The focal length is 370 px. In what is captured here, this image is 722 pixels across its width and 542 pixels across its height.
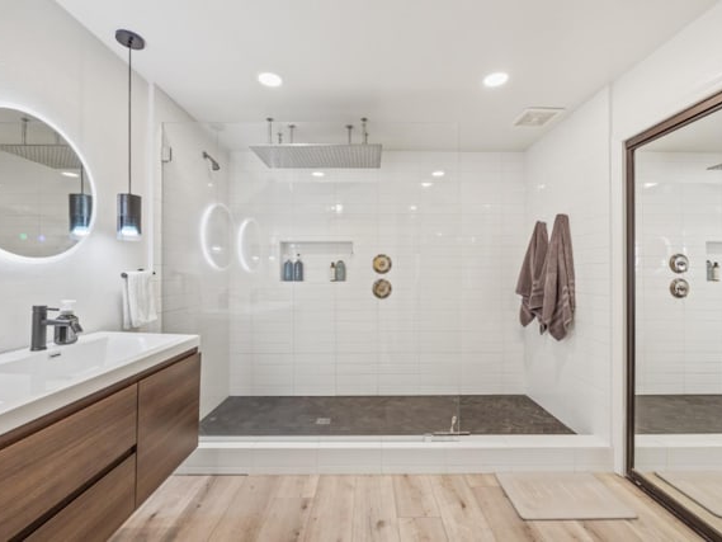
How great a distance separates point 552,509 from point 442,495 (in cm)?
56

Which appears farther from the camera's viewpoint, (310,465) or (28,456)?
(310,465)

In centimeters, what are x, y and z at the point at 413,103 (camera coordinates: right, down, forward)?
(37, -117, 254)

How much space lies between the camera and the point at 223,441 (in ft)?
7.75

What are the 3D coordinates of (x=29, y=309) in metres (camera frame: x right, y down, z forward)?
(-1.40, 0.16, 1.59)

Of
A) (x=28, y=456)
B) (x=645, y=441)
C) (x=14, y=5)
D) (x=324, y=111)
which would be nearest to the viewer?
(x=28, y=456)

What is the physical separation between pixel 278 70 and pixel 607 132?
210cm

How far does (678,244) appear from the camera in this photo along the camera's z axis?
75.6 inches

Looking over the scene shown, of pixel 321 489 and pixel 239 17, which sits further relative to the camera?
pixel 321 489

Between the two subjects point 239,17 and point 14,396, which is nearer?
point 14,396

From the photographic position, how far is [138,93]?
2288 millimetres

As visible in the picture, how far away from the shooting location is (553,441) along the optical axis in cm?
229

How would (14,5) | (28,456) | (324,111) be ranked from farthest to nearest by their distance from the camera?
1. (324,111)
2. (14,5)
3. (28,456)

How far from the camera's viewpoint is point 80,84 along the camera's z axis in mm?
1860

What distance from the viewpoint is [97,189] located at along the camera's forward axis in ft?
6.45

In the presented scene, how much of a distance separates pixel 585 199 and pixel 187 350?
2.69m

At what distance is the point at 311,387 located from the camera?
9.07 ft

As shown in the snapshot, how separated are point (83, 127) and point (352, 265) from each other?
69.9 inches

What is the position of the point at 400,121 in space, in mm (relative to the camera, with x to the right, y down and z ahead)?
(309, -1163, 2832)

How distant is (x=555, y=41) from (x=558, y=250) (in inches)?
57.7

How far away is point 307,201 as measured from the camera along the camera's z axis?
265 centimetres

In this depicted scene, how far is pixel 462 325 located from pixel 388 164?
66.6 inches

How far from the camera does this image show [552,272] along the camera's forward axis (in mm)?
2783
